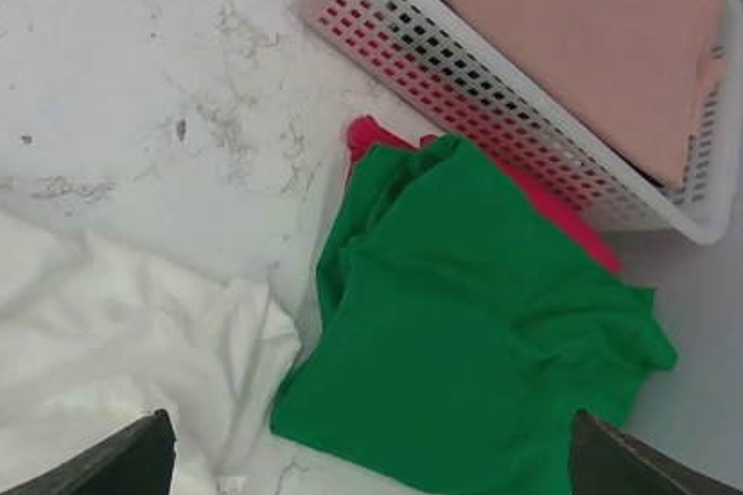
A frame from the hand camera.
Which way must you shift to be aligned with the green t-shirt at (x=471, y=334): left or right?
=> right
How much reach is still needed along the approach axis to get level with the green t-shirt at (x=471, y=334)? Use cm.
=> 17.6cm
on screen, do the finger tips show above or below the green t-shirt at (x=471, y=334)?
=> below
